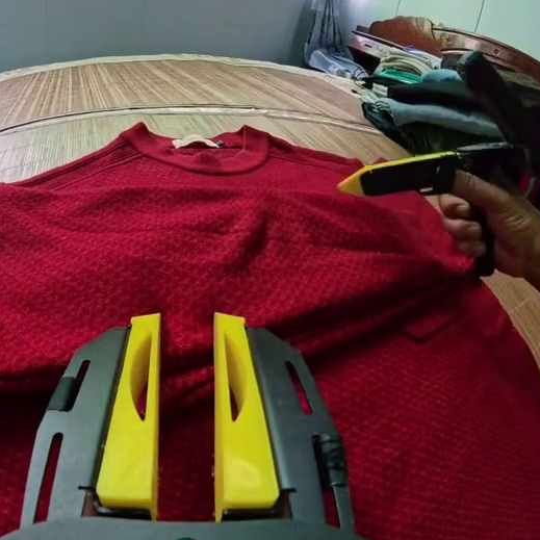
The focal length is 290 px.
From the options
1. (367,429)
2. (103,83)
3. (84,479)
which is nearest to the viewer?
(84,479)

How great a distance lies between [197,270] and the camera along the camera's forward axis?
0.621 ft

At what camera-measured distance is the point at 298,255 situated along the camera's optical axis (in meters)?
0.233

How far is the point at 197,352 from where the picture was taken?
15.1 centimetres

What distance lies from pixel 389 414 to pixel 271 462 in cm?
14.8

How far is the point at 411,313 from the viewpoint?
25.5 cm

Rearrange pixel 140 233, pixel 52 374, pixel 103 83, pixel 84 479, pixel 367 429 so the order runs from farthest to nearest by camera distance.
pixel 103 83 > pixel 140 233 > pixel 367 429 > pixel 52 374 > pixel 84 479

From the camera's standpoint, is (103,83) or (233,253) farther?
(103,83)

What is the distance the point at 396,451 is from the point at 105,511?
7.12 inches

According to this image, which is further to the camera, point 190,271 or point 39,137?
point 39,137

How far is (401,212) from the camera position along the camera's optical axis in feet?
1.193

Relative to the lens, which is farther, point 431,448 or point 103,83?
point 103,83

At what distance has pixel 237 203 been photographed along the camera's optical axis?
10.03 inches

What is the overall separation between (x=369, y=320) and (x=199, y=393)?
0.453 feet

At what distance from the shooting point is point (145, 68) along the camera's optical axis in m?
0.761

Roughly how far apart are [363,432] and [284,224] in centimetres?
17.1

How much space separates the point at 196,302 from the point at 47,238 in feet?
0.428

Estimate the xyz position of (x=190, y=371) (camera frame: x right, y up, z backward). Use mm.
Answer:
(-42, -55, -149)

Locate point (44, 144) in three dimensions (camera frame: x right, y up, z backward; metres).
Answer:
(-0.296, 0.196, -0.313)

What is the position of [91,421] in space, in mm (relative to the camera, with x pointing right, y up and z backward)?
(-47, -40, -61)

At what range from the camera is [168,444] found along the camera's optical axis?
12.4 cm

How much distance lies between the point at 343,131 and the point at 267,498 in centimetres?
70.1

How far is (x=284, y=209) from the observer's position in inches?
10.64
